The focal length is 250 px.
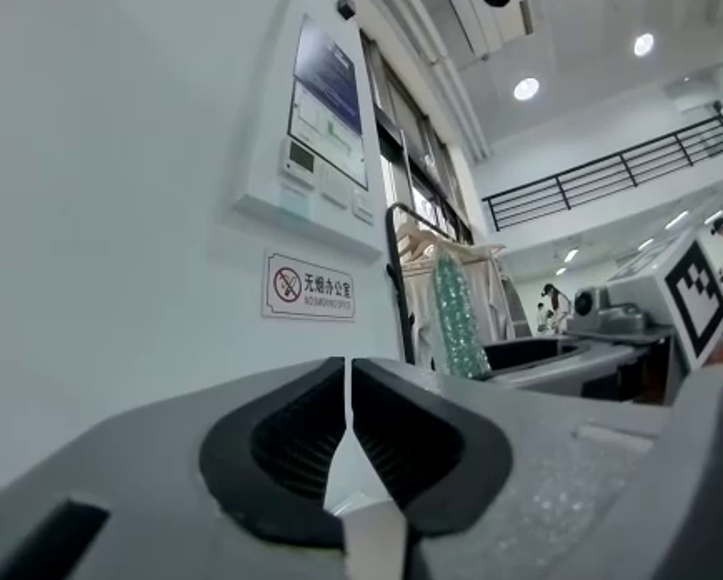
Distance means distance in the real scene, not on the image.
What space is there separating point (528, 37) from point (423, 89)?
7.586 feet

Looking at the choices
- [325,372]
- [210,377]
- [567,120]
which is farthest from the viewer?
[567,120]

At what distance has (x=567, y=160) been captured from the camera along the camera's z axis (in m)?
4.070

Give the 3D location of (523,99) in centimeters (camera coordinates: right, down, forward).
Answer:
(343.9, -369.4, 372.4)

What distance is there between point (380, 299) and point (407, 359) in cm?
18.1

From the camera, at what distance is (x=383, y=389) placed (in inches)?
3.62

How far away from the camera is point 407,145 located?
1998 mm

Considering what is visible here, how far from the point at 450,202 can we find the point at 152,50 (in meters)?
3.359

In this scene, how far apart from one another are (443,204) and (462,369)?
3.105 metres

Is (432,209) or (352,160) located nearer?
(352,160)

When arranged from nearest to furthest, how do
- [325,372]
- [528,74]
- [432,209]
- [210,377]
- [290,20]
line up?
[325,372] < [210,377] < [290,20] < [432,209] < [528,74]

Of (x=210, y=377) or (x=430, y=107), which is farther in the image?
(x=430, y=107)

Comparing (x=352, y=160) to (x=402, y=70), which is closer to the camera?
(x=352, y=160)

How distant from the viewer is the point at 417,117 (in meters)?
3.590

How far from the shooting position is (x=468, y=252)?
909mm

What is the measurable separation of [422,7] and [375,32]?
73.4 centimetres

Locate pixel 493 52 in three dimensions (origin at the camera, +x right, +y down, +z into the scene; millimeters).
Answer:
(2416, -3936, 2878)

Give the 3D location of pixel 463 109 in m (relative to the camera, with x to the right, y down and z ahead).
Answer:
(2.018, -3.316, 3.810)

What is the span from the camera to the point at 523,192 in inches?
185.19

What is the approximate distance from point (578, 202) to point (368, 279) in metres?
5.867

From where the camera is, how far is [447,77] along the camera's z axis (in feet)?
10.156

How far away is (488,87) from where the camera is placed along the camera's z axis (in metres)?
3.593

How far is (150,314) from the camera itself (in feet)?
0.861
